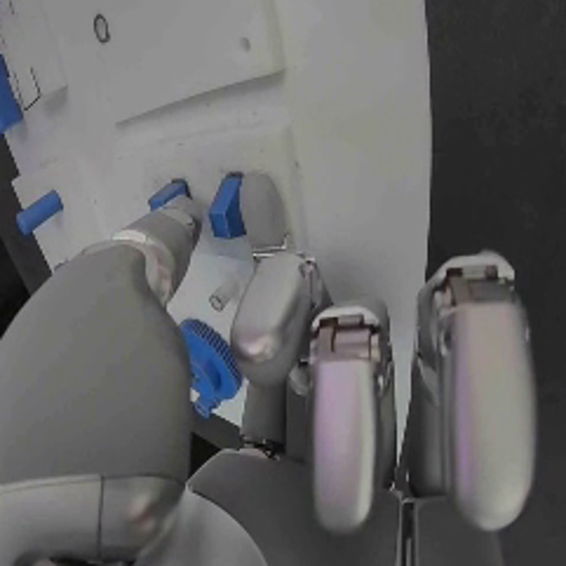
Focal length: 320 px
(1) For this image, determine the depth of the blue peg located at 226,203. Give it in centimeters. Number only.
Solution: 12.6
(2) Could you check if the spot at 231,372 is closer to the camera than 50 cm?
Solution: yep
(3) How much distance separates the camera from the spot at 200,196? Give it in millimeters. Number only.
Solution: 149
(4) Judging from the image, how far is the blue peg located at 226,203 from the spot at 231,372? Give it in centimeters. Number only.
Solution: 12.0
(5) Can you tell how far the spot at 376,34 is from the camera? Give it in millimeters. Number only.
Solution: 90
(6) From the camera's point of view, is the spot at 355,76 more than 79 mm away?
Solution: yep
